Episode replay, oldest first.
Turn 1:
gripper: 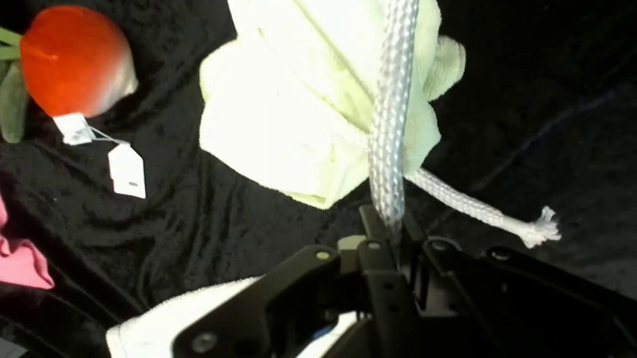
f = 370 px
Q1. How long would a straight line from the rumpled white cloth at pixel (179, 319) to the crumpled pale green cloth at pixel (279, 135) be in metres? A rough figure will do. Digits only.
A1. 0.23

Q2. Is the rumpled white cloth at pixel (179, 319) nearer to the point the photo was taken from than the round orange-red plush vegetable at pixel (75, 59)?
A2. No.

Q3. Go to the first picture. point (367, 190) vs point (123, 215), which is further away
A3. point (123, 215)

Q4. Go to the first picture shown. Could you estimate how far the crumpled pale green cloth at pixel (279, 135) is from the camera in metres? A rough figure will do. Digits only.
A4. 0.27

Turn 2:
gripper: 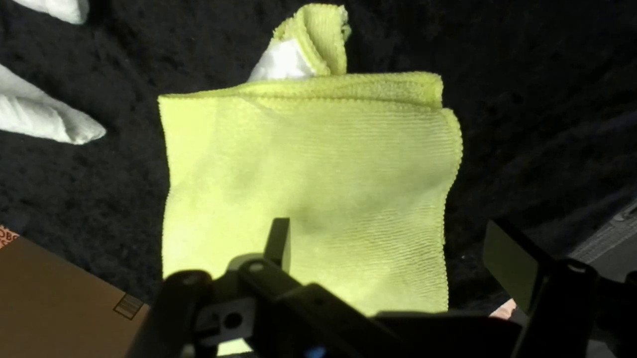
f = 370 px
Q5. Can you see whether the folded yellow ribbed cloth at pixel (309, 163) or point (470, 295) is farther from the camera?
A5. point (470, 295)

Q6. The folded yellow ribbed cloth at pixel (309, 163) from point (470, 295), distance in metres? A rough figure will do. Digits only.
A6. 0.14

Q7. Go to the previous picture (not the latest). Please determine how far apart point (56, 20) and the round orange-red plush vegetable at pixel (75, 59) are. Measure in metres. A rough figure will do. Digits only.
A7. 0.03

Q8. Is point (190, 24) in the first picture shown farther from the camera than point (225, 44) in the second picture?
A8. Yes.

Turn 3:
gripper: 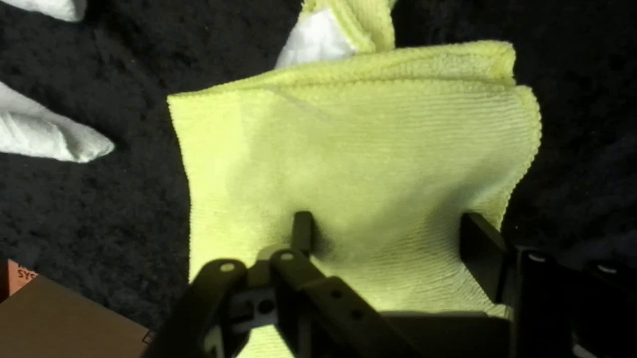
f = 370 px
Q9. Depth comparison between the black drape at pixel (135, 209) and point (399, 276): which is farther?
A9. black drape at pixel (135, 209)

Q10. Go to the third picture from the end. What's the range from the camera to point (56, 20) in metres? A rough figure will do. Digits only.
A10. 0.25

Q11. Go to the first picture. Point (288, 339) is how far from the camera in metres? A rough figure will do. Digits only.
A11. 0.10

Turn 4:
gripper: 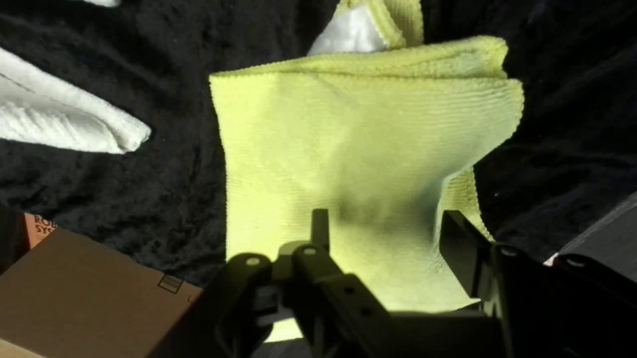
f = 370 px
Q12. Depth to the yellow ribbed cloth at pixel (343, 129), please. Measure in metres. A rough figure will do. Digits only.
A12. 0.15

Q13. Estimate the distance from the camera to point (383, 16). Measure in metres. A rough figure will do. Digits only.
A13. 0.13

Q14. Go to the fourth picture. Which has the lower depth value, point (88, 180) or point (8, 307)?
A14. point (88, 180)

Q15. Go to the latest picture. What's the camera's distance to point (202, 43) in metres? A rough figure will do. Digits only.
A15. 0.18

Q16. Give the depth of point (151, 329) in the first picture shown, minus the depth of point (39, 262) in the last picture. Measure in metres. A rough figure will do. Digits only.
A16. -0.23

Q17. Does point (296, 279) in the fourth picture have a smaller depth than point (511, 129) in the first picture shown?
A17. Yes.

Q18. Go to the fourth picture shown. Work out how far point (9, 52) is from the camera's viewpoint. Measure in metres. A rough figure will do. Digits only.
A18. 0.19

